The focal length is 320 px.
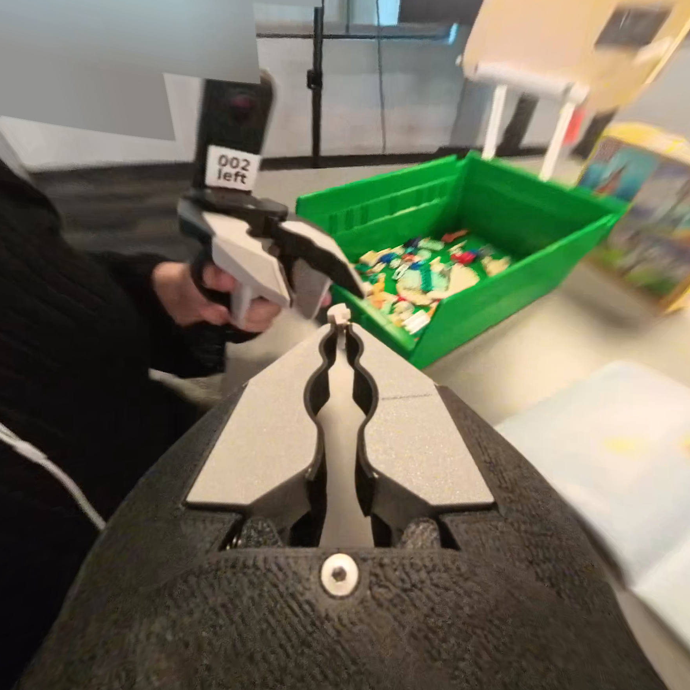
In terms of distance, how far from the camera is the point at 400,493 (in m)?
0.066

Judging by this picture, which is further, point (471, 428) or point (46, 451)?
point (46, 451)

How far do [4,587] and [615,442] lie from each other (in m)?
0.374

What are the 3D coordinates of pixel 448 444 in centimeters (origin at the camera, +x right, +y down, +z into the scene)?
(2.5, 2.4, 7.6)

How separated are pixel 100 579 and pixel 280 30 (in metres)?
2.969

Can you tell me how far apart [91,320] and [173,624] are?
0.710 ft

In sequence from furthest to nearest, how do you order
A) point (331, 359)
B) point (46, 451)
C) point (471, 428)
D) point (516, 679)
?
1. point (46, 451)
2. point (331, 359)
3. point (471, 428)
4. point (516, 679)

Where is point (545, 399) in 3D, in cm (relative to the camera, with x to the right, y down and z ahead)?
(18.5, 5.1, 29.1)

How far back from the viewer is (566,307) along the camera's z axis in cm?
38.5

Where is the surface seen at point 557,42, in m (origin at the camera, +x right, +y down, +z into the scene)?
(0.301, -0.425, 0.465)

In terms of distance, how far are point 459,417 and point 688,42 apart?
4.318 meters

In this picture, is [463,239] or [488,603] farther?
[463,239]

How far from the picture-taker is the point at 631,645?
0.146 ft

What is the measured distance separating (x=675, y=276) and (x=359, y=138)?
2818 mm

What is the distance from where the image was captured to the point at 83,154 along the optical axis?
239.7cm

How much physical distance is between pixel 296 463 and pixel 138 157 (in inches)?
127.11

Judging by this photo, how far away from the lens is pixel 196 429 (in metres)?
0.081

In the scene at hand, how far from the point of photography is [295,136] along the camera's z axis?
258.5 cm

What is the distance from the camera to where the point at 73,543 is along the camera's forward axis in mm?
155

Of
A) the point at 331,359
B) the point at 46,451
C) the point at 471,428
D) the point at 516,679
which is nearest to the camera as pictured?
the point at 516,679

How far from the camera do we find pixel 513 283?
288mm

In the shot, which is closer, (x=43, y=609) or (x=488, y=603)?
(x=488, y=603)

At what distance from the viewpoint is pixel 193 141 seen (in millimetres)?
2467
